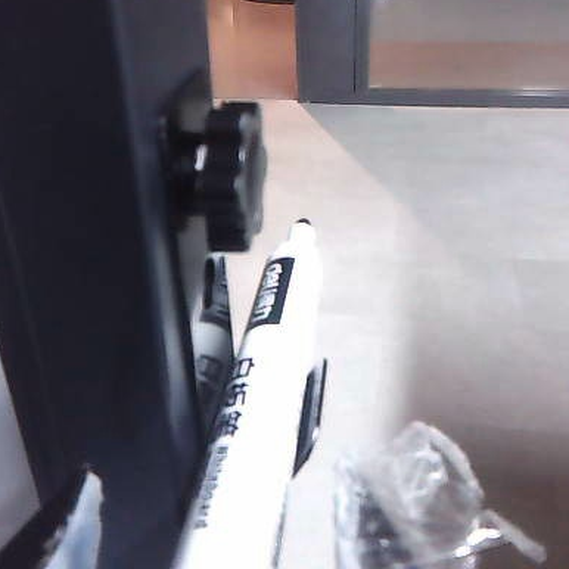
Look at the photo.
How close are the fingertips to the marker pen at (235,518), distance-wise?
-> 9 millimeters
